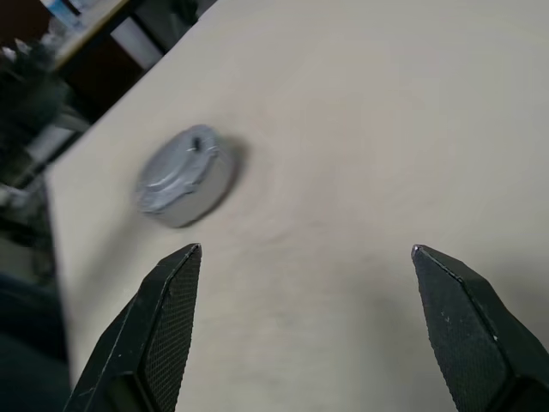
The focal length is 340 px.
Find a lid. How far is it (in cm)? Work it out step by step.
Location: (174, 172)
Endpoints: (139, 203), (216, 135)
Apparent span = sqrt((216 - 139)^2 + (203 - 135)^2) = 103 px
True span ≈ 8.4 cm
Depth = focal length * true span / apparent span = 340 * 8.4 / 103 = 27.7 cm
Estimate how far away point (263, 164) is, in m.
0.266
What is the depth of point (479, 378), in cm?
6.8
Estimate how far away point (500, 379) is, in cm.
6.1
